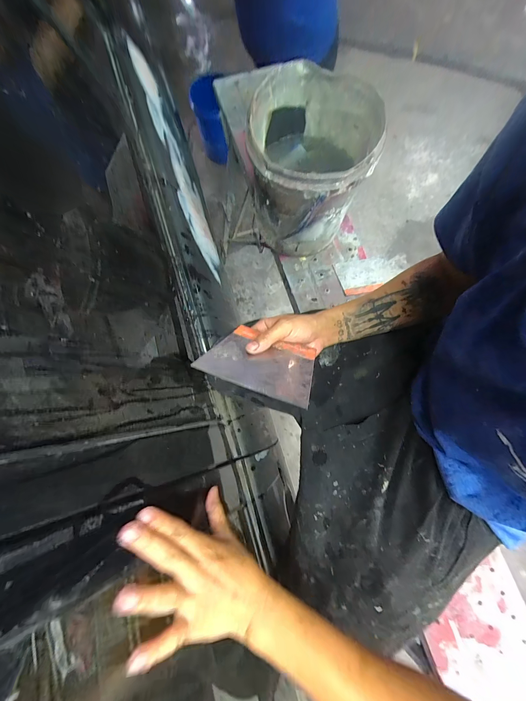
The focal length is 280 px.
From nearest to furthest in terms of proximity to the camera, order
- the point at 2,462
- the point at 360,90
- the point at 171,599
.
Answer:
the point at 2,462 < the point at 171,599 < the point at 360,90

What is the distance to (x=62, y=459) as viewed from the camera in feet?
0.713

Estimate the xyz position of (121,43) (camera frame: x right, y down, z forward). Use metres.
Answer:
(-0.331, -0.717, 0.647)

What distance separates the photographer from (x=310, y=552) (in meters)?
0.415

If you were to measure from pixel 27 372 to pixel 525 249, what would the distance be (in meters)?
0.406

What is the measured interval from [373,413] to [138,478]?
0.351 m

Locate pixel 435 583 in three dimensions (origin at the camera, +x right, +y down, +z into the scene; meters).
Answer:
(0.222, 0.300, 0.357)

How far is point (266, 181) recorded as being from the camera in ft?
1.828

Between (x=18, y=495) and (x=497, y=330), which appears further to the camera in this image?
(x=497, y=330)

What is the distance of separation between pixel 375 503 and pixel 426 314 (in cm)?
28.7

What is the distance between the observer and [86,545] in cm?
21.1

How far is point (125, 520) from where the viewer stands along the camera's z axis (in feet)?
0.808

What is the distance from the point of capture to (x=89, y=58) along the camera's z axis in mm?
512

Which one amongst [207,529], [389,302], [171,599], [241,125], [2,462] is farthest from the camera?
[241,125]

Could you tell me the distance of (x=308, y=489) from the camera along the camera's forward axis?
433 millimetres

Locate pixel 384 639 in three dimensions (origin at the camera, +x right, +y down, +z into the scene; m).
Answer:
(0.154, 0.368, 0.353)

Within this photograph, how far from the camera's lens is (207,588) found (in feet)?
0.883

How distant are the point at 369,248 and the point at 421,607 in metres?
1.833

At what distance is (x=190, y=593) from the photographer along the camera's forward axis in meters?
0.260

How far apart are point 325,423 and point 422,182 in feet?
7.705

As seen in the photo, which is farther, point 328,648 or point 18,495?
point 328,648

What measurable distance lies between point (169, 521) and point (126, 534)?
0.047 metres

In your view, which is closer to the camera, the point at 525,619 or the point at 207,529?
the point at 207,529
